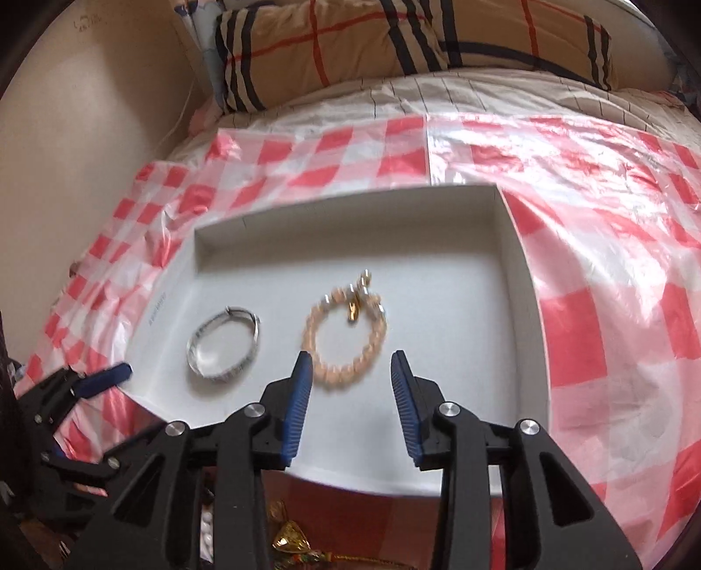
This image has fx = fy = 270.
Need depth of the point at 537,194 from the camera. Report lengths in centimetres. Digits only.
19.2
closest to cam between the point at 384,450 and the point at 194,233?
point at 384,450
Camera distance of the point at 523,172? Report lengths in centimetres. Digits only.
21.6
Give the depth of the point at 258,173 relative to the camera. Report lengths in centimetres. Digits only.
39.3
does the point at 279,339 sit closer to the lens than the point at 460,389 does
no
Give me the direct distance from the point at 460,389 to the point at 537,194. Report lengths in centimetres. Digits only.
19.2
